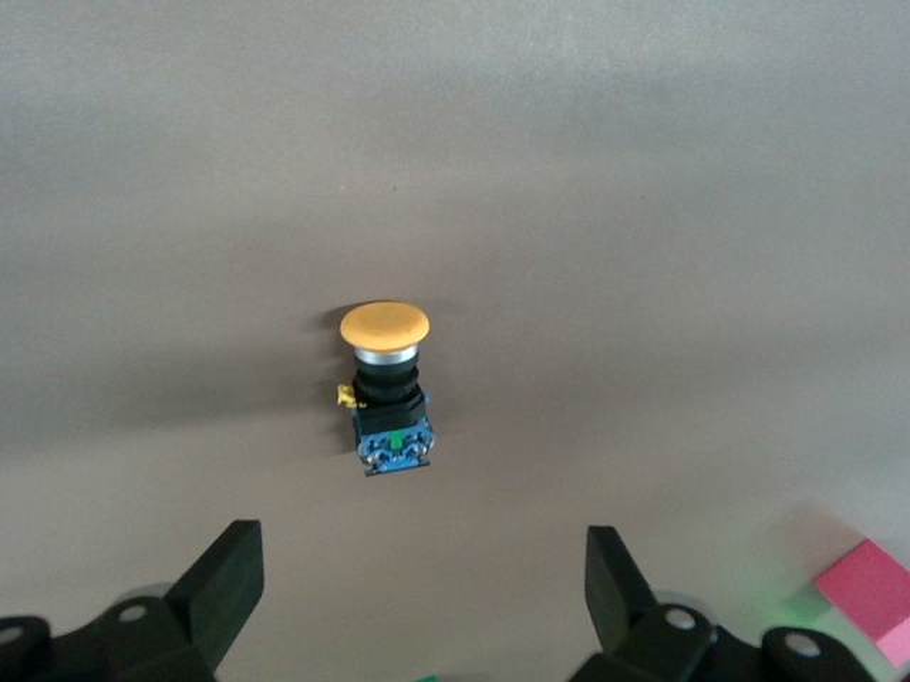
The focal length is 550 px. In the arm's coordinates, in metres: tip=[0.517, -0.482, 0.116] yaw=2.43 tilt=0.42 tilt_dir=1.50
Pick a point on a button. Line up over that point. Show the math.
Button: at (386, 385)
Going straight down, the gripper lands at: (381, 404)
Gap right in the picture ~ 0.003 m
Gap up in the picture ~ 0.009 m
Picture right, in the arm's axes = (cos(yaw), sin(yaw)) = (cos(2.43), sin(2.43)) = (-0.757, 0.653)
Picture up, in the arm's axes = (-sin(yaw), cos(yaw)) = (-0.653, -0.757)
Move = gap right * picture right + gap up * picture up = 0.003 * (-0.757, 0.653) + 0.009 * (-0.653, -0.757) = (-0.008, -0.005) m
Target = tip + move = (0.517, -0.482) + (-0.008, -0.005) = (0.509, -0.487) m
Distance to move = sqrt((-0.008)**2 + (-0.005)**2) = 0.009 m
Lined up already (within 0.02 m)? 0.009 < 0.02, so yes
